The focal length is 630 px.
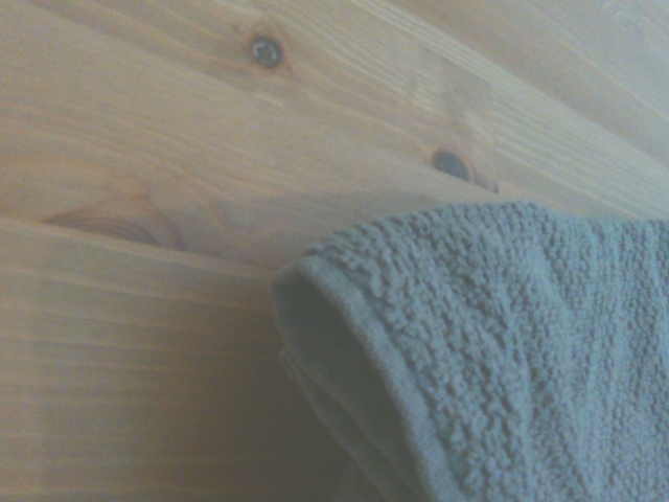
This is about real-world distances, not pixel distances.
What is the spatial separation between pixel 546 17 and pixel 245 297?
0.748ft

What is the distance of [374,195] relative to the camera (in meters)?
0.196

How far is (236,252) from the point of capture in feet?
0.517

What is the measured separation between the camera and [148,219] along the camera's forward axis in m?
0.144

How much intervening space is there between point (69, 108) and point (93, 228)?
27mm

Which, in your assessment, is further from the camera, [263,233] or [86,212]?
[263,233]

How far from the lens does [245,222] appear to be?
0.161 metres

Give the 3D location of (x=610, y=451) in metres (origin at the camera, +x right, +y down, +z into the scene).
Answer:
(0.093, 0.064, 0.213)

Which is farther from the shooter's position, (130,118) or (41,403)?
(130,118)

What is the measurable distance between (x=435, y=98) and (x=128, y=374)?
0.486ft

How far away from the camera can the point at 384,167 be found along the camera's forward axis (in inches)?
7.94

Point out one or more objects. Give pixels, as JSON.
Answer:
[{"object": "towel", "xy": [503, 346]}]

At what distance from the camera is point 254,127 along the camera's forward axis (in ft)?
0.557

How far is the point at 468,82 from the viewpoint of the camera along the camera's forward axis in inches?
9.64

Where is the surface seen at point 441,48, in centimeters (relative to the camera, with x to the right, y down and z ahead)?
(4.1, -7.8, 23.7)

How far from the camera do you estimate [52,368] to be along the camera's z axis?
124 mm

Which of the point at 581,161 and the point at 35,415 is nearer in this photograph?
the point at 35,415

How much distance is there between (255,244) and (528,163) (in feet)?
0.478
